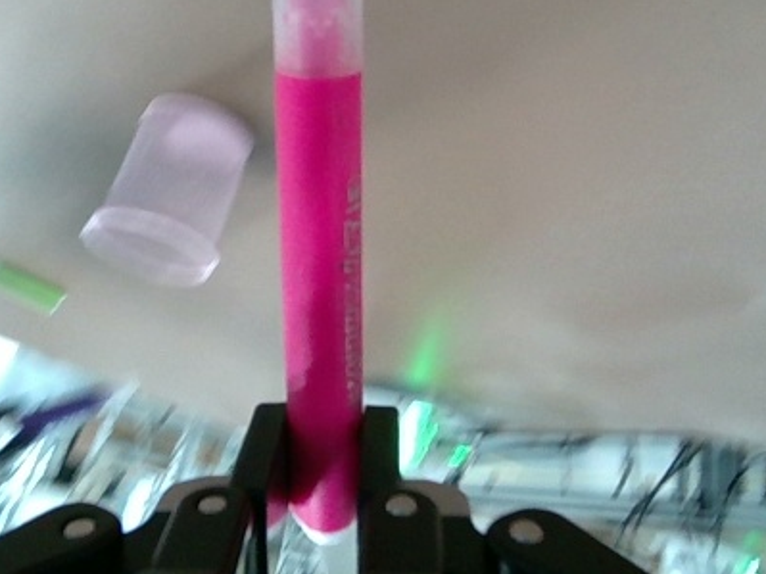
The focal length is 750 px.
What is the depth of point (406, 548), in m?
0.106
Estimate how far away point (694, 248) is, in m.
0.520
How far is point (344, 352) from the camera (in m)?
0.138
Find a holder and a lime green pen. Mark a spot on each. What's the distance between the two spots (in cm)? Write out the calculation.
Holder: pixel (167, 192), depth ≈ 48.8 cm
Lime green pen: pixel (16, 281), depth ≈ 98.3 cm
Offset in the image plane ≈ 36.7 cm
Depth offset = 98.3 − 48.8 = 49.5 cm
Distance = √(offset in the image plane² + depth offset²) = √(36.7² + 49.5²) = 61.6 cm
